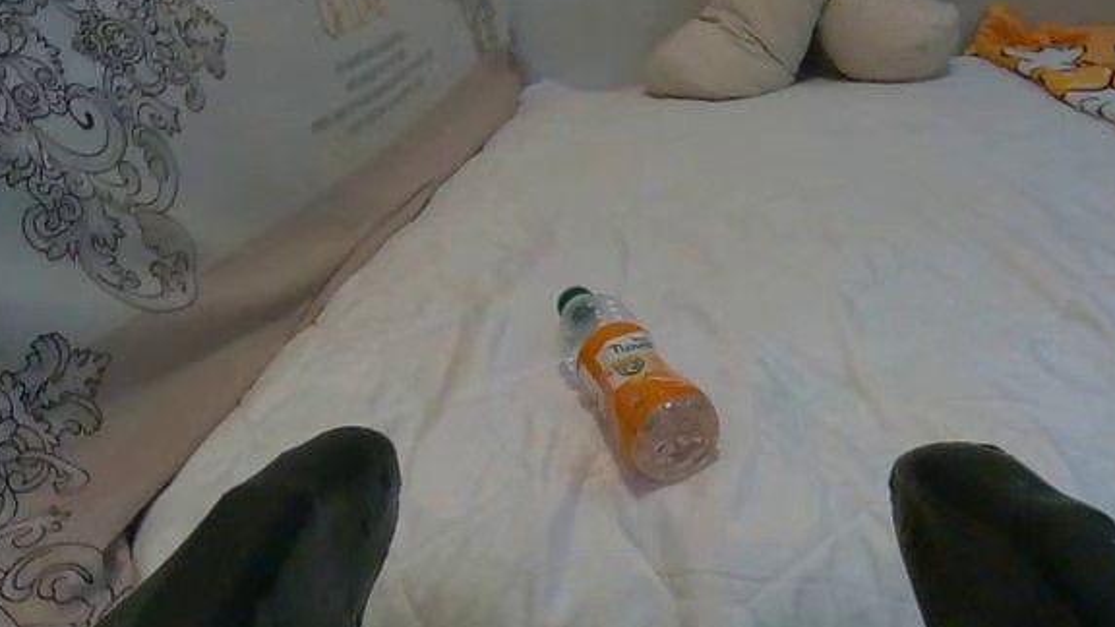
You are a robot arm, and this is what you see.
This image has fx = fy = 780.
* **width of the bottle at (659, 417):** 5.1 centimetres.
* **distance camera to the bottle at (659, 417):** 44.1 centimetres.
